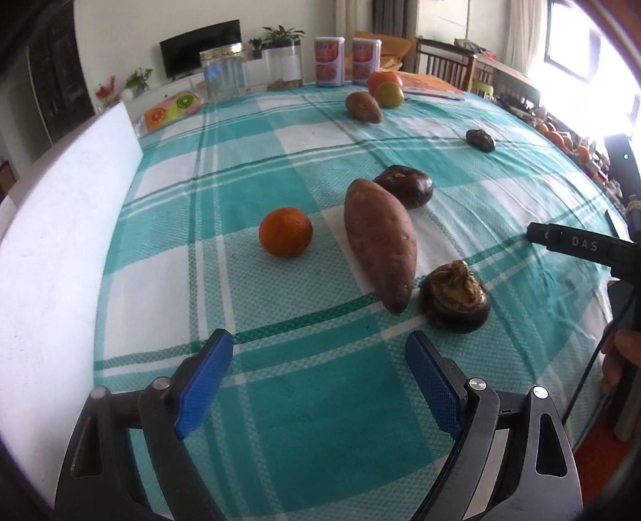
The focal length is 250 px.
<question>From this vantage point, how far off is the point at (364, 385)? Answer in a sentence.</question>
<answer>The point at (364, 385) appears at a camera distance of 4.3 inches.</answer>
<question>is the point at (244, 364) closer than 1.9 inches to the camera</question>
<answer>Nope.</answer>
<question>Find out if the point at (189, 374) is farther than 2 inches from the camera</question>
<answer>Yep.</answer>
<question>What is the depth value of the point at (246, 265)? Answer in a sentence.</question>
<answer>The z-distance from the camera to the point at (246, 265) is 6.1 inches.</answer>
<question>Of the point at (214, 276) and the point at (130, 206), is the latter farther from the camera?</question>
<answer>Yep.</answer>
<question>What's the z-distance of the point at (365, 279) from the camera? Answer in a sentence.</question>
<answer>Judging by eye, the point at (365, 279) is 5.7 inches from the camera.</answer>
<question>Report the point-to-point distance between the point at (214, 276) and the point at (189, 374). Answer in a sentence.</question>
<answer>The straight-line distance between the point at (214, 276) and the point at (189, 374) is 3.3 inches.</answer>
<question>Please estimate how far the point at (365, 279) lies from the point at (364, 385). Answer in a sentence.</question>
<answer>The real-world distance between the point at (365, 279) and the point at (364, 385) is approximately 2.4 inches.</answer>
